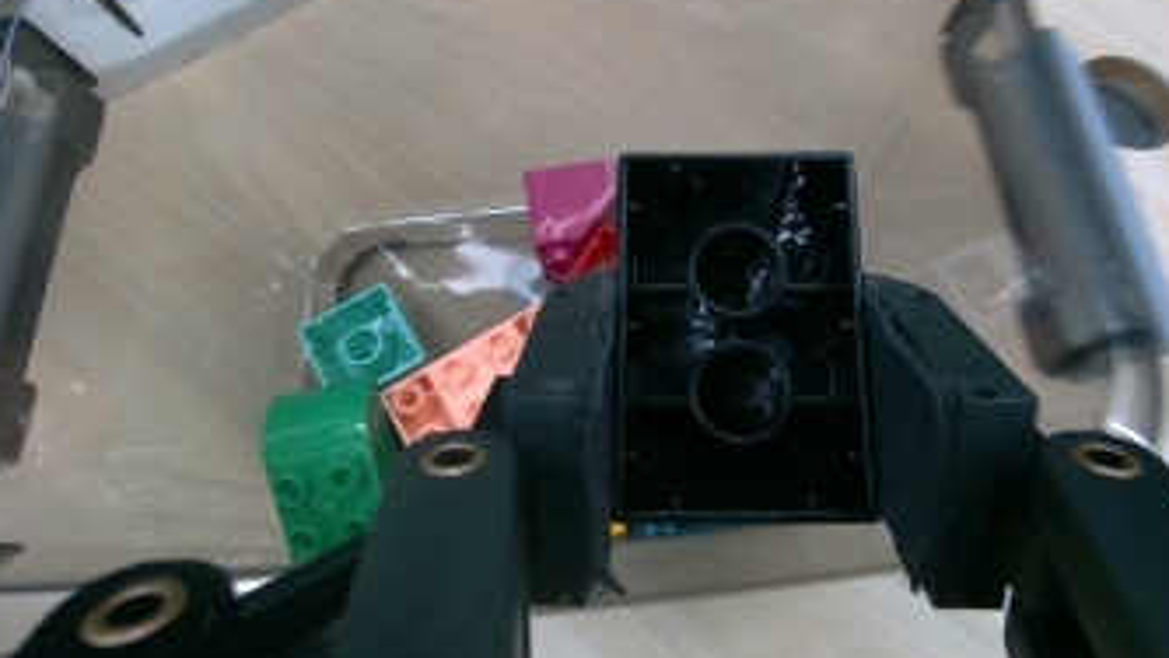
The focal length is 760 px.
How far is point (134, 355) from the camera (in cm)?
27.0
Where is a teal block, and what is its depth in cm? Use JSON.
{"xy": [358, 344], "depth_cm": 25.0}
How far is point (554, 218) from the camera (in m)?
0.256
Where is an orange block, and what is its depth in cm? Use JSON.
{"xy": [432, 400], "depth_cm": 24.1}
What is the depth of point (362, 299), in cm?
25.2
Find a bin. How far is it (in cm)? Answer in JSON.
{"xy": [292, 71], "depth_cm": 32.0}
